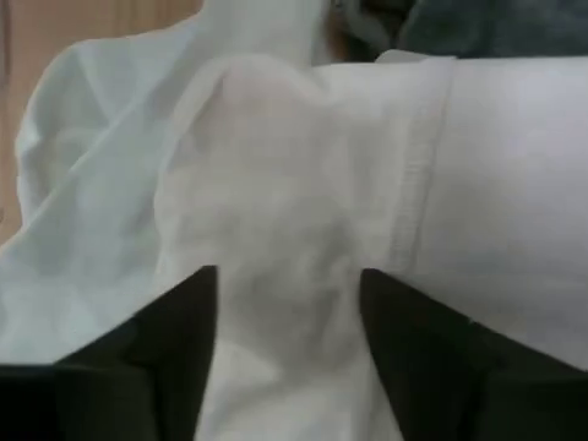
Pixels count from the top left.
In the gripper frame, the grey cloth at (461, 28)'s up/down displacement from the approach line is 70 millimeters up.
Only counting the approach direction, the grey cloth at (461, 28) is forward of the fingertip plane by 35 millimeters.
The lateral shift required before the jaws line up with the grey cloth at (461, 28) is 52 millimeters right.
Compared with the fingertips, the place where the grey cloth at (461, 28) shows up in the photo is higher.
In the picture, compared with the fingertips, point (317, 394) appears lower.
